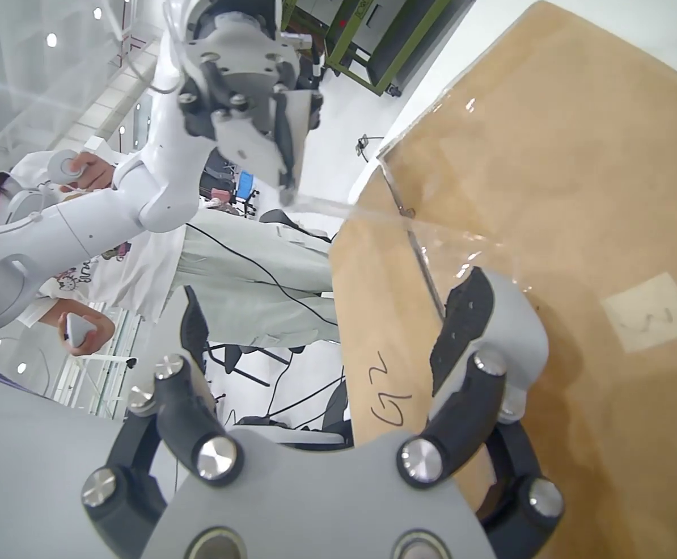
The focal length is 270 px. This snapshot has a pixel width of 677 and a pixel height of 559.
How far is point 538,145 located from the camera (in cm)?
11.6

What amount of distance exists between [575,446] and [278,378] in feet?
6.933

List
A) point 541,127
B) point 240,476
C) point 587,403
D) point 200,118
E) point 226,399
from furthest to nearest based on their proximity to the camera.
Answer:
point 226,399 > point 200,118 > point 541,127 > point 587,403 > point 240,476

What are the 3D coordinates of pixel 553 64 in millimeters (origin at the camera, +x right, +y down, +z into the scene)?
(100, -99, 113)

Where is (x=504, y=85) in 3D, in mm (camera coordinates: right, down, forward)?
(88, -102, 133)

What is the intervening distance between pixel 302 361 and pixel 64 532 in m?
1.589

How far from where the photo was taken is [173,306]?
0.097m

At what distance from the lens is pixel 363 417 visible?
0.627ft

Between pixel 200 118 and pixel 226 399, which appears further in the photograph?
pixel 226 399

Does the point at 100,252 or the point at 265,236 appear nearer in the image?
the point at 100,252

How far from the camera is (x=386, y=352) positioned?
182mm

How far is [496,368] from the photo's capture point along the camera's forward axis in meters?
0.072

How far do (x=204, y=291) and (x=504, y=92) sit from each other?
2.246 feet

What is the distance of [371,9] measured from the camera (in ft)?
4.107

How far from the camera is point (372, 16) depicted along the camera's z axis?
129.2 cm

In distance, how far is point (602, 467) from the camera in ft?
0.266

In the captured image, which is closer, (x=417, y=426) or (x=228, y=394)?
(x=417, y=426)

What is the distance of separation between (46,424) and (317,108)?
1.457ft

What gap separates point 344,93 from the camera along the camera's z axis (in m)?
2.093

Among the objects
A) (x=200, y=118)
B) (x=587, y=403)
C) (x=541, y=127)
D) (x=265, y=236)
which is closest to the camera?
(x=587, y=403)

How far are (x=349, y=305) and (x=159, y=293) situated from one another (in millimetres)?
579

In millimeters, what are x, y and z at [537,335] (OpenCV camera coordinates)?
(56, 16, 76)

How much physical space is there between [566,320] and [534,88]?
0.359 feet
